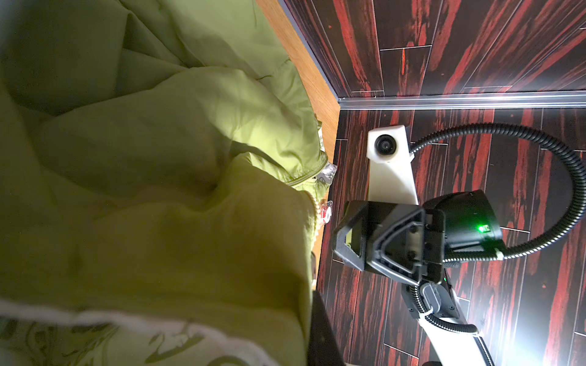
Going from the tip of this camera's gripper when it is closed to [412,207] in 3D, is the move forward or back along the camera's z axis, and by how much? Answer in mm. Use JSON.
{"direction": "forward", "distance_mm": 96}

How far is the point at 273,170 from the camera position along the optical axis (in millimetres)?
344

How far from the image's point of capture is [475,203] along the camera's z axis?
0.234 metres

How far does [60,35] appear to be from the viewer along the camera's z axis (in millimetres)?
134

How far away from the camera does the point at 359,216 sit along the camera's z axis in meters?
0.199

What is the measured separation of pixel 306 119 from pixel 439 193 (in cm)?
54.0

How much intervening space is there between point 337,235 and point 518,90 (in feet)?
2.542

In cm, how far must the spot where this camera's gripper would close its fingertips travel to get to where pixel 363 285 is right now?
77.8

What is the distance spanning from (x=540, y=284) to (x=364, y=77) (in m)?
0.747

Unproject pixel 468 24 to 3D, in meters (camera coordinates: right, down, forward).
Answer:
(0.313, -0.288, 0.389)

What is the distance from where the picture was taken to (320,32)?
1.547 ft

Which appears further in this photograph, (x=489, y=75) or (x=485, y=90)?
(x=485, y=90)

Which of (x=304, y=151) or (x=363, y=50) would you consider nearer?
(x=304, y=151)

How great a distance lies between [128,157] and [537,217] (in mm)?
920

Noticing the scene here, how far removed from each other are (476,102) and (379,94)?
0.292 metres

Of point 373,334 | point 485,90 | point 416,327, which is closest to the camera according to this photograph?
point 485,90

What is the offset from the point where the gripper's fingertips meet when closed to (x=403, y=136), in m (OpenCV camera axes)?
(0.098, -0.097, 0.104)

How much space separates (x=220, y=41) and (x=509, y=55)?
0.599 m

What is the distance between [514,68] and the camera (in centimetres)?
49.2

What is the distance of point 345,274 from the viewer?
802 millimetres

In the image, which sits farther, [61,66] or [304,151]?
[304,151]

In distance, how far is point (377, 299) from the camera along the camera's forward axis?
0.756m

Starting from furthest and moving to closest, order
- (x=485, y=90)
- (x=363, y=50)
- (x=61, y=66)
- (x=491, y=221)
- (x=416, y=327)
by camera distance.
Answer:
(x=416, y=327) → (x=485, y=90) → (x=363, y=50) → (x=491, y=221) → (x=61, y=66)

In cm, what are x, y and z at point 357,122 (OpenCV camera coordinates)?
(21.7, -23.9, 81.1)

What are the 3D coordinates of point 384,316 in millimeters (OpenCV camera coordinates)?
(294, 437, 746)

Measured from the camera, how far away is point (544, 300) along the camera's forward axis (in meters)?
0.571

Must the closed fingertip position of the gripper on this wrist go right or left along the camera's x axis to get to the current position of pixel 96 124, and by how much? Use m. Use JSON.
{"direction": "left", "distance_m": 0.147}
